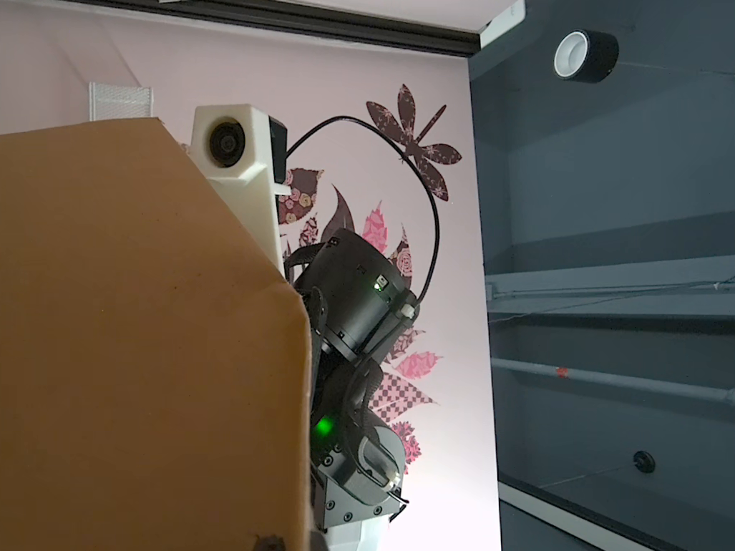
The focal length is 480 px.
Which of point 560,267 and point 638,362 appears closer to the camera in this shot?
point 638,362

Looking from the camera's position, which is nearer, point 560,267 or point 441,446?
point 441,446

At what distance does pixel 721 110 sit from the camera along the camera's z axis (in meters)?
2.49

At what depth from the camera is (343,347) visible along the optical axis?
27.8 centimetres

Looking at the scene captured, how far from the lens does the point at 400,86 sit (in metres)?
0.86

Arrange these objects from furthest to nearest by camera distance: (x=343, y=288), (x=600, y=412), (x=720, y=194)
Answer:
(x=600, y=412) > (x=720, y=194) > (x=343, y=288)

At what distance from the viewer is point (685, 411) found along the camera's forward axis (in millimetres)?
2590

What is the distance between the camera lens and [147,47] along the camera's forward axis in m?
0.65

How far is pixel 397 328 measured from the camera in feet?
0.98

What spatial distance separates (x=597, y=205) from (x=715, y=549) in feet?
5.42

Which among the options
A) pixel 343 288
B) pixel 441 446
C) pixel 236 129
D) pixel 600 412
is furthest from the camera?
pixel 600 412

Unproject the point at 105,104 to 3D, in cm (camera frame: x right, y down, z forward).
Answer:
(-34.7, -21.3, 58.9)

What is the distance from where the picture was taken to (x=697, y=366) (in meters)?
2.54

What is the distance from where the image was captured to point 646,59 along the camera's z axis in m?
2.75

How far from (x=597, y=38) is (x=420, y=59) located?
138.4 cm

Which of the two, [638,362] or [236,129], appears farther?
[638,362]

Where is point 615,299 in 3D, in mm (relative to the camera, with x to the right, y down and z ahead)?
(1123, 110, 2506)

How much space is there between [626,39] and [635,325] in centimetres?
139.0

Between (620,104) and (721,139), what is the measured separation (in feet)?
1.75

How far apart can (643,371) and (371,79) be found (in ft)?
8.11

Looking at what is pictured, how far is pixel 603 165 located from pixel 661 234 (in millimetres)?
484

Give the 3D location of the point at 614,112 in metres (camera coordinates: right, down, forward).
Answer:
(1.276, -0.813, 2.901)

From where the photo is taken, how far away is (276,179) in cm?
23.5
